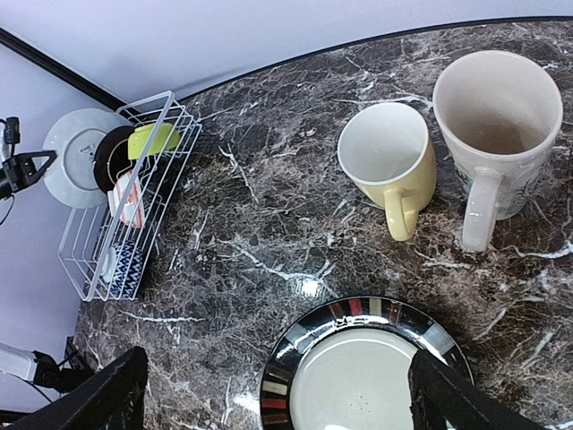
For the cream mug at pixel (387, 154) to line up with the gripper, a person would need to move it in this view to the left.
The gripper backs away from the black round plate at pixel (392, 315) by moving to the left.
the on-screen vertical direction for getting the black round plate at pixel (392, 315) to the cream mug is up
